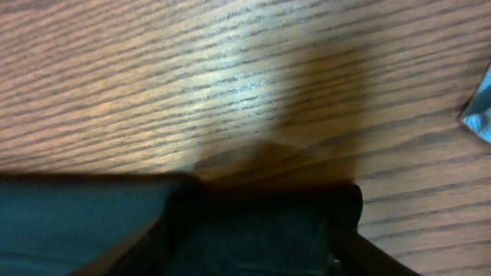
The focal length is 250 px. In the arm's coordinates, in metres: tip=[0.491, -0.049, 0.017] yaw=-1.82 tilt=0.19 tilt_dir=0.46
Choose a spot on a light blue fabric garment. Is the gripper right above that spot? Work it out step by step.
Light blue fabric garment: pixel (476, 115)
Where the gripper would land: (246, 211)
Error right in the picture ≈ 0.081 m
Error up in the picture ≈ 0.043 m
Picture right, in the arm's axes = (cos(yaw), sin(yaw)) = (cos(-1.82), sin(-1.82)) = (-0.247, -0.969)
Picture up, in the arm's axes = (-sin(yaw), cos(yaw)) = (0.969, -0.247)
Move = error right × picture right + error up × picture up = 0.081 × (-0.247, -0.969) + 0.043 × (0.969, -0.247) = (0.022, -0.089) m
New position = tip + move = (0.491, -0.049) + (0.022, -0.089) = (0.513, -0.138) m
Distance to move = √(0.022² + (-0.089)²) = 0.092 m
Lined up (within 0.02 m)? 0.092 ≥ 0.02, so no
